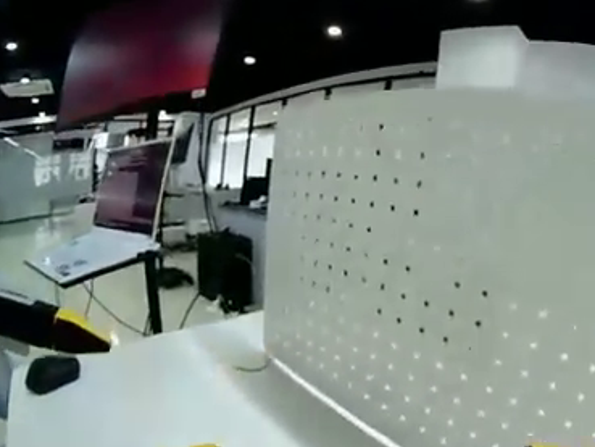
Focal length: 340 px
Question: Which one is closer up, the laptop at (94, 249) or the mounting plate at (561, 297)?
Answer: The mounting plate.

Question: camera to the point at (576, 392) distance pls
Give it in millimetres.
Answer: 160 millimetres.

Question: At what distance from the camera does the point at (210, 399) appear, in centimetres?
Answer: 39 centimetres.

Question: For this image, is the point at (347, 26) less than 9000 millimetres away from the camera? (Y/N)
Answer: Y.

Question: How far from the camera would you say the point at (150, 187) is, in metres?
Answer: 0.74 metres.

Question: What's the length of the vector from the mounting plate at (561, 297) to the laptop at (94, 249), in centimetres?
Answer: 84 centimetres.

